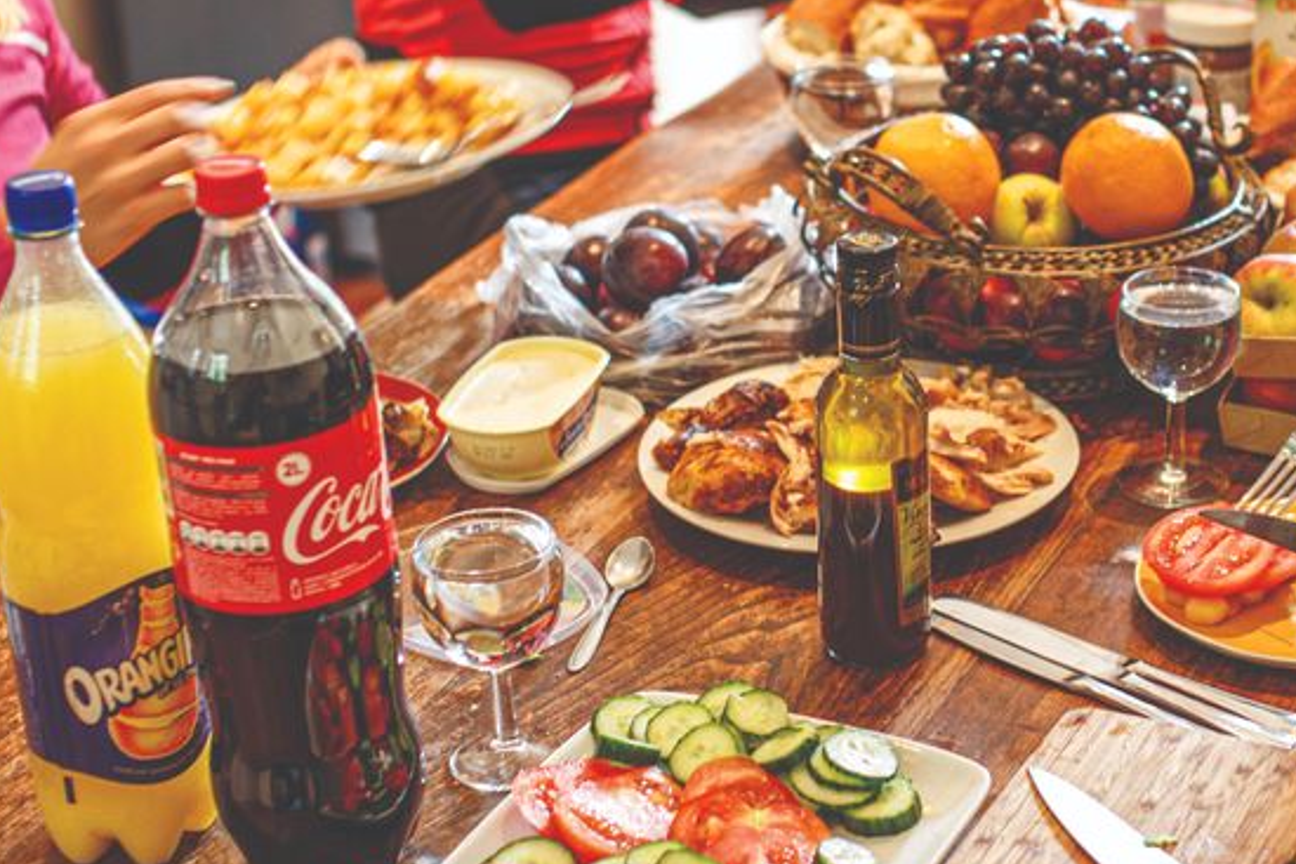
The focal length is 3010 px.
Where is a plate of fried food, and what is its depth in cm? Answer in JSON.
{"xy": [774, 453], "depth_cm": 166.7}
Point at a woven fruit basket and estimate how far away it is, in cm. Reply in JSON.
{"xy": [1021, 281], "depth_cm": 177.0}
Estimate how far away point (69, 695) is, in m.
1.315
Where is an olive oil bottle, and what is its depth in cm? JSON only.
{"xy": [873, 472], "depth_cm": 146.5}
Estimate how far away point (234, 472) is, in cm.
123.5
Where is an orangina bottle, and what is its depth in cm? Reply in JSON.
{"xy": [86, 547], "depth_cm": 130.0}
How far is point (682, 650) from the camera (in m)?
1.530
